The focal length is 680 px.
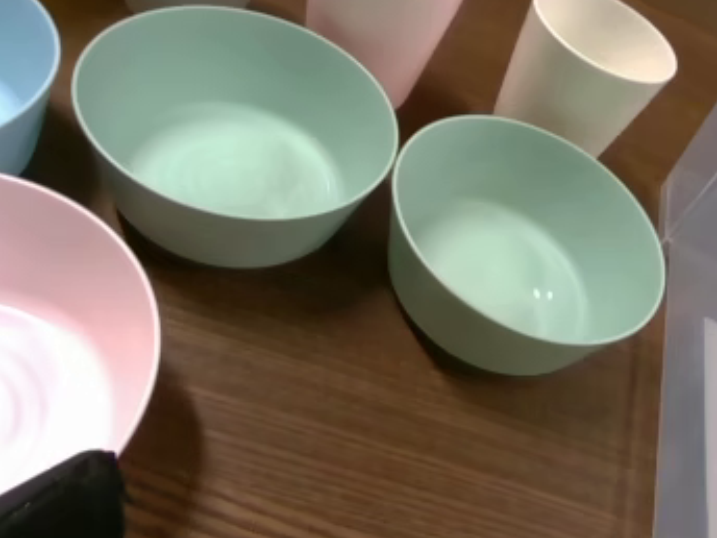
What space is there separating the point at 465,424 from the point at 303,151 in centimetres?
14.5

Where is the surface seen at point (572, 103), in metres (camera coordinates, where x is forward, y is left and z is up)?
(0.296, -0.097, 0.075)

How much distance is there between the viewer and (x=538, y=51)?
29.3 centimetres

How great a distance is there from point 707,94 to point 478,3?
18.4 cm

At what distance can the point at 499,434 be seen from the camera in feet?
0.824

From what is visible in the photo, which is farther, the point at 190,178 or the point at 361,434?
the point at 190,178

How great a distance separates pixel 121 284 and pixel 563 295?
7.26 inches

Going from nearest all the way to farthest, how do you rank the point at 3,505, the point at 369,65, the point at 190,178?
1. the point at 3,505
2. the point at 190,178
3. the point at 369,65

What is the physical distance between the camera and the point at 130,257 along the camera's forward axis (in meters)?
0.206

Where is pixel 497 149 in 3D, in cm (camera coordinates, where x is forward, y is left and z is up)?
(30.3, -6.3, 5.5)

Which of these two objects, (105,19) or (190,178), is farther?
(105,19)

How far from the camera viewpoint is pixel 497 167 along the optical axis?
30.8 cm

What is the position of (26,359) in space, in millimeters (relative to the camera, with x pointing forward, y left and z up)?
(227, 102, -28)

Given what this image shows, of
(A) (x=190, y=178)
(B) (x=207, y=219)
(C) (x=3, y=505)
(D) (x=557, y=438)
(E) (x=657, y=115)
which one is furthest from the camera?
(E) (x=657, y=115)

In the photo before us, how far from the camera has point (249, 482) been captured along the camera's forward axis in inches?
8.72

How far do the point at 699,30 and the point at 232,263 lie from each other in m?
0.482

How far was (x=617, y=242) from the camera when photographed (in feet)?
0.943

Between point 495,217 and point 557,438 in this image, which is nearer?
point 557,438

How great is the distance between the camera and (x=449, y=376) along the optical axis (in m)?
0.262

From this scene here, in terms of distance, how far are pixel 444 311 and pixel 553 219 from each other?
0.100m

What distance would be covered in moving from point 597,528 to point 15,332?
0.207 meters

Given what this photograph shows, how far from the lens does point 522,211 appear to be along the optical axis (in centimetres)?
31.8

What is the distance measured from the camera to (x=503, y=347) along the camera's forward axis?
239mm
